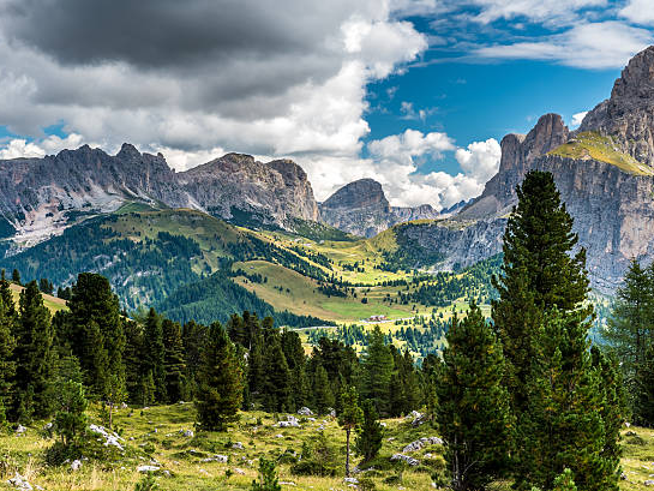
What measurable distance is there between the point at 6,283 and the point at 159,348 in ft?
97.1

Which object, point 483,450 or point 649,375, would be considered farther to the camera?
point 649,375

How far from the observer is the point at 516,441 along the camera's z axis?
22.9m

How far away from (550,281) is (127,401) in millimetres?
68010

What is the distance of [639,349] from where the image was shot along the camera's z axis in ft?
189

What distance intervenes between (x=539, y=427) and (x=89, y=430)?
22314 millimetres

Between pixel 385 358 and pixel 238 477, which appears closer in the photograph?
pixel 238 477

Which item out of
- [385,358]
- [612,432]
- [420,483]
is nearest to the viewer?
[612,432]

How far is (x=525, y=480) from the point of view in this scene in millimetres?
23057

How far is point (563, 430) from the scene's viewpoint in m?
20.1

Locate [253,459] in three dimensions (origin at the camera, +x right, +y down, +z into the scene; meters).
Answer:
(-6.47, 18.89, 37.72)

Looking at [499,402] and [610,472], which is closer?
[610,472]

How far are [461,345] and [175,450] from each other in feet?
91.6

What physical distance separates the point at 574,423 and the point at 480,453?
259 inches

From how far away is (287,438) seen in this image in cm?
4995

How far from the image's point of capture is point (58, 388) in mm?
42389

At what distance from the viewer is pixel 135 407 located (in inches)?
2677

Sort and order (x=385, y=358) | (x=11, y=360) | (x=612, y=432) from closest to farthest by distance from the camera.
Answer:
(x=612, y=432), (x=11, y=360), (x=385, y=358)

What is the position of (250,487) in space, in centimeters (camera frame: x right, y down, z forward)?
(-409, 1291, 2272)

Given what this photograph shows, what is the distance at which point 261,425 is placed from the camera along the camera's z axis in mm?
57211

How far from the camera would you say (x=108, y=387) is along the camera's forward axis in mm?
50143

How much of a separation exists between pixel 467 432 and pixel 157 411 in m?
54.2

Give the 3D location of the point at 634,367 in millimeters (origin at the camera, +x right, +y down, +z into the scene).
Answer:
(39309, 15668, 54782)
